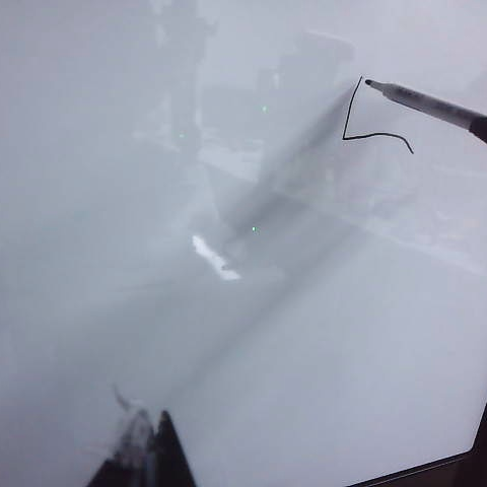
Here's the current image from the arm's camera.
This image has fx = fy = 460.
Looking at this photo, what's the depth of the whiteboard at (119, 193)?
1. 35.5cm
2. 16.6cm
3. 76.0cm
1.
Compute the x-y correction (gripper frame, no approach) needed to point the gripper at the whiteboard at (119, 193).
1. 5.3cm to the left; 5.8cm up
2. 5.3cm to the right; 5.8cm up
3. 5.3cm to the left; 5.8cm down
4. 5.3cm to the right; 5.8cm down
3.
